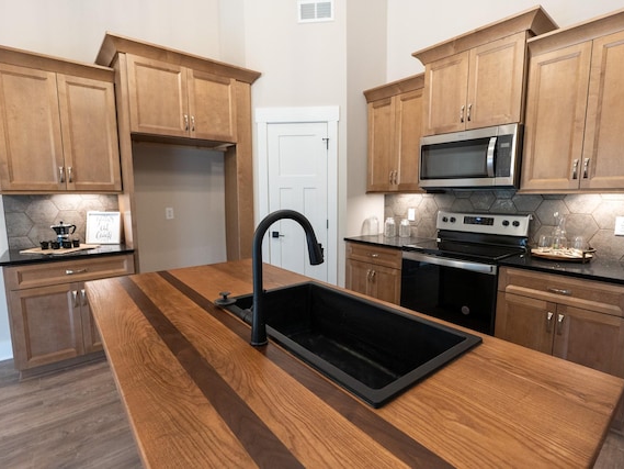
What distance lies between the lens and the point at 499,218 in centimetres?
268

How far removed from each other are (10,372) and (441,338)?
10.8 feet

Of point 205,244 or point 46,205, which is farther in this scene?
point 205,244

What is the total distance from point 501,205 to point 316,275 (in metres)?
1.79

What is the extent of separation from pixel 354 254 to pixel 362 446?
271cm

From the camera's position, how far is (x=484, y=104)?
7.94ft

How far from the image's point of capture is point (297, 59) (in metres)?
3.25

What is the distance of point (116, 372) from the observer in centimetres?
88

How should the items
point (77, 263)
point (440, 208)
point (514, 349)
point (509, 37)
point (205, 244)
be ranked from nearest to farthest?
point (514, 349) → point (509, 37) → point (77, 263) → point (440, 208) → point (205, 244)

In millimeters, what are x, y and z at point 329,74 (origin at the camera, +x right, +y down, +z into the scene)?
(171, -1520, 3211)

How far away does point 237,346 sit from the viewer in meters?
1.00

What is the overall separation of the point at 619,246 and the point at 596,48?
1.24m

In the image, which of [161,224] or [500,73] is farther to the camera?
[161,224]

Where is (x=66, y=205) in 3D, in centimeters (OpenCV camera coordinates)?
(-216, -25, 304)

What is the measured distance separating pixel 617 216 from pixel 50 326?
4.08 m

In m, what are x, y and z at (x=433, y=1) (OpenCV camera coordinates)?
(1.15, -2.20, 3.17)

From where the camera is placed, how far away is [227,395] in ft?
2.48

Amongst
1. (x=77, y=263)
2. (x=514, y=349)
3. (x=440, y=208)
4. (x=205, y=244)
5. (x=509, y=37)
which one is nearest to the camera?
(x=514, y=349)

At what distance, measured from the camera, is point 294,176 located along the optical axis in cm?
335

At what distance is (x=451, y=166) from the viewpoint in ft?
8.63

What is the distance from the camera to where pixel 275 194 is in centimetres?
339

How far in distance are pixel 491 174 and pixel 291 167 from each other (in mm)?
1789

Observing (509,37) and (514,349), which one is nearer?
(514,349)
